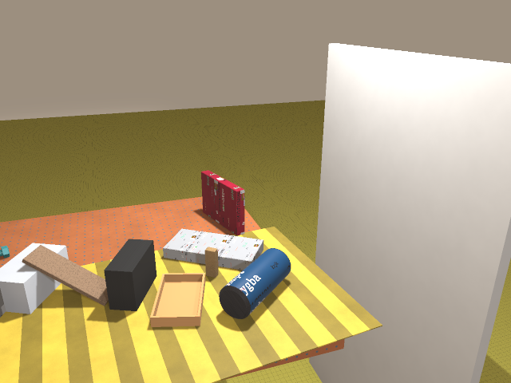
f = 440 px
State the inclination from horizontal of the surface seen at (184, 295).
0 degrees
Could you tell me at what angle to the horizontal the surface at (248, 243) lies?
0 degrees
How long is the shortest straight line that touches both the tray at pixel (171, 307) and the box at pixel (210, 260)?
14 millimeters
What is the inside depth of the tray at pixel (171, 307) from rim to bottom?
13 millimeters
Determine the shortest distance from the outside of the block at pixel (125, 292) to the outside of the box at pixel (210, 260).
82 millimeters
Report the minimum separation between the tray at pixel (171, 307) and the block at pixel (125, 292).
16 millimeters
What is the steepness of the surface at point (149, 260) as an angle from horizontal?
90 degrees
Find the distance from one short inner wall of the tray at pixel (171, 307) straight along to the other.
104 millimeters
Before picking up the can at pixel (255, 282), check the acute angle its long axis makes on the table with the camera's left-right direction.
59 degrees
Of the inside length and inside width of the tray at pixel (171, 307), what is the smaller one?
62 millimeters
